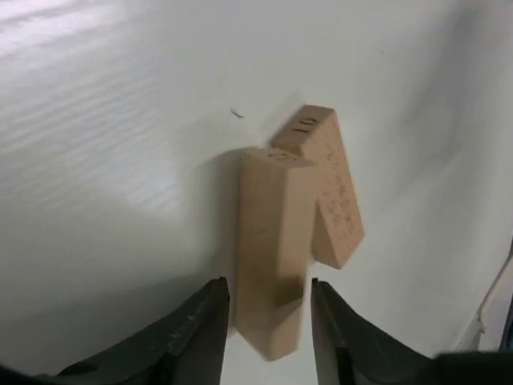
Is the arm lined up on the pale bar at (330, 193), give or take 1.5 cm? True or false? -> False.
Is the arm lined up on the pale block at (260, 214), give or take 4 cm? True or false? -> True.
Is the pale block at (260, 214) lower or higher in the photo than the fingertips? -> Higher.
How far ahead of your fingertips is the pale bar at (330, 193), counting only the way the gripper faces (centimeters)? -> About 4.2 cm.
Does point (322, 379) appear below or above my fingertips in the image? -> Below.
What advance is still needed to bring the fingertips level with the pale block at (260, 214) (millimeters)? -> About 17 mm.
